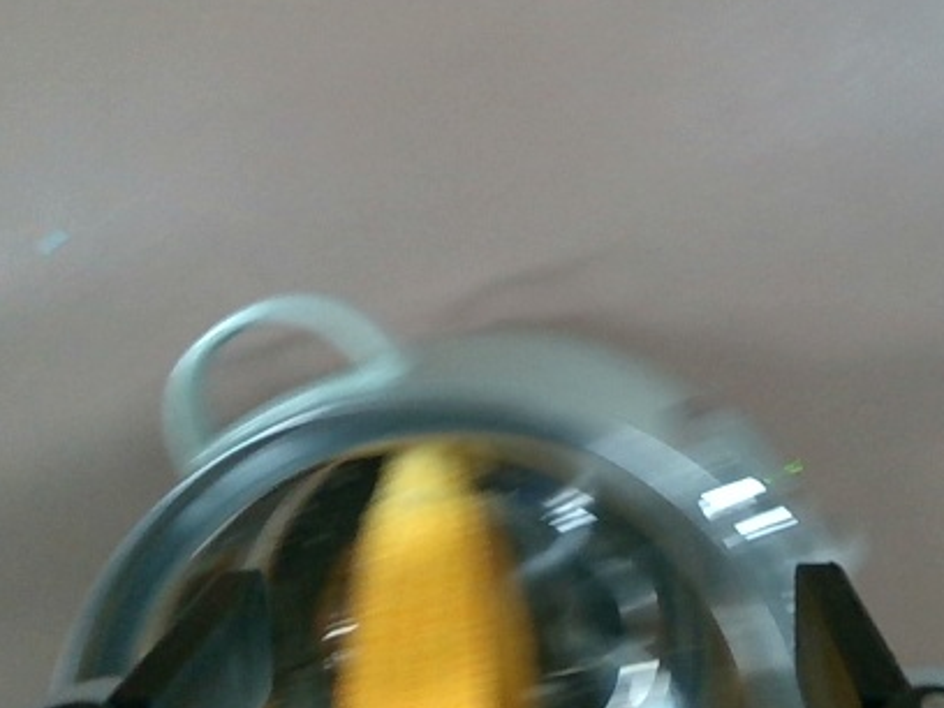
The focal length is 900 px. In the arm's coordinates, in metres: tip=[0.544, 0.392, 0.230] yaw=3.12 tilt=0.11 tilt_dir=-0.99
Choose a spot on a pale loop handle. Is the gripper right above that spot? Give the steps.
Pale loop handle: at (336, 322)
Spot straight below the gripper: (580, 436)
Offset right in the image ~ -0.116 m
Offset up in the image ~ 0.024 m
Image right, in the arm's axes = (cos(yaw), sin(yaw)) = (cos(3.12), sin(3.12)) = (-1.000, 0.022)
Image up, in the arm's axes = (-sin(yaw), cos(yaw)) = (-0.022, -1.000)
Move = offset right * image right + offset up * image up = -0.116 * (-1.000, 0.022) + 0.024 * (-0.022, -1.000) = (0.115, -0.027) m
Target = tip + move = (0.544, 0.392) + (0.115, -0.027) = (0.659, 0.365) m
Distance to move = sqrt(0.115**2 + (-0.027)**2) = 0.118 m
Lined up (within 0.02 m)? 0.118 >= 0.02, so no
